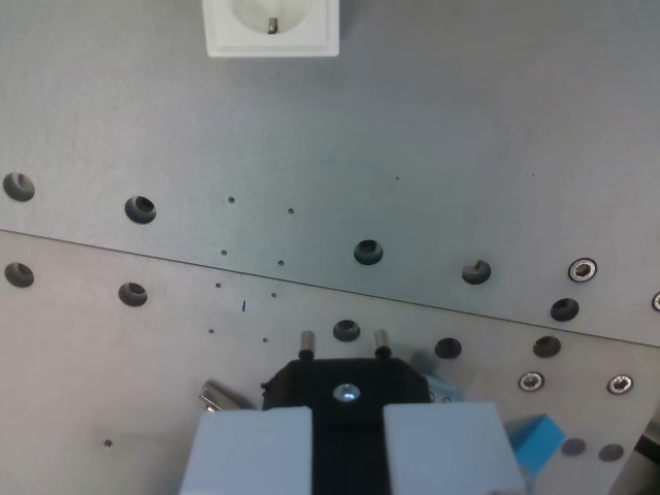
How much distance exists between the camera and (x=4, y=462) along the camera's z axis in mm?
474

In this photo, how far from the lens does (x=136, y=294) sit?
40.4 centimetres

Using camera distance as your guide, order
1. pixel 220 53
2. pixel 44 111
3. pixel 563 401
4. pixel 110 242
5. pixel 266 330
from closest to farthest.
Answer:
pixel 220 53 < pixel 44 111 < pixel 110 242 < pixel 266 330 < pixel 563 401

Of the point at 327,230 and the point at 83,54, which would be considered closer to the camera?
the point at 83,54

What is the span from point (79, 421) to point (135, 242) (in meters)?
0.157

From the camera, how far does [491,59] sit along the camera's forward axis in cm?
33.7

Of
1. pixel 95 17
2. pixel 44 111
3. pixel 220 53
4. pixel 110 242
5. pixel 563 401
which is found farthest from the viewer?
pixel 563 401

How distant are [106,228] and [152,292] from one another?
0.165 ft

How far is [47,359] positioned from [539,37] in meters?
0.369

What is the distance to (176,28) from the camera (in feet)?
1.076

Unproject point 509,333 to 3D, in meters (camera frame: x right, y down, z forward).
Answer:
(0.118, 0.054, 0.421)

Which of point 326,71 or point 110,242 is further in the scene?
point 110,242

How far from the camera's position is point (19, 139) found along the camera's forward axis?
1.170 feet

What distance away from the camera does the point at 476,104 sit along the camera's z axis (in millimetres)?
348

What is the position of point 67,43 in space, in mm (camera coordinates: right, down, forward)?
(-140, -110, 332)

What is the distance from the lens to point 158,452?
46.8cm

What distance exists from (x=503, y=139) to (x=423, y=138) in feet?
0.151

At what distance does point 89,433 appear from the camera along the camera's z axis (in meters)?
0.460

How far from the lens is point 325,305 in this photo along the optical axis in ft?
1.340

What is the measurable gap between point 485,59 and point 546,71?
1.35 inches

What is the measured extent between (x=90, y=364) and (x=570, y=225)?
0.328 metres

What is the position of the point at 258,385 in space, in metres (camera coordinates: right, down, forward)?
(-0.053, 0.092, 0.438)

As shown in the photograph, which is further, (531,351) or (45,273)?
(531,351)
